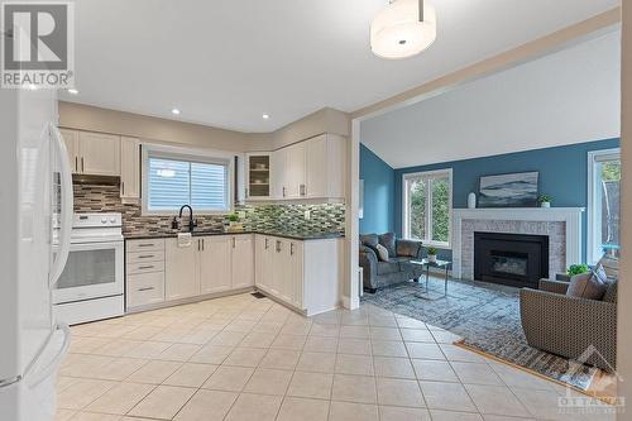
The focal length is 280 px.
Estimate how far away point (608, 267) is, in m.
2.830
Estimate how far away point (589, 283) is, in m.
2.420
